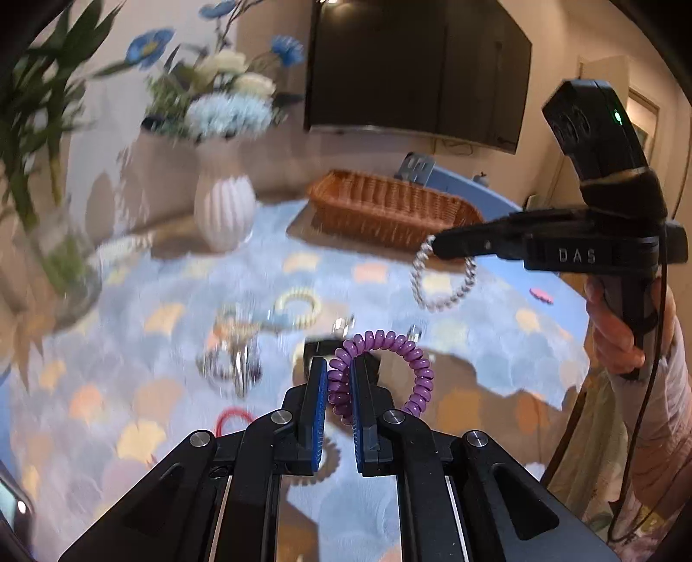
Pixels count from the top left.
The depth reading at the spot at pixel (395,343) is 5 in.
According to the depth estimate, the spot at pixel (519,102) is 24 in from the camera.
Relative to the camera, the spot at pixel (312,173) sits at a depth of 21 in.
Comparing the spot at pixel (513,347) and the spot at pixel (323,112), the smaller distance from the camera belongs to the spot at pixel (513,347).
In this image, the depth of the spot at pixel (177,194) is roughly 15 in.
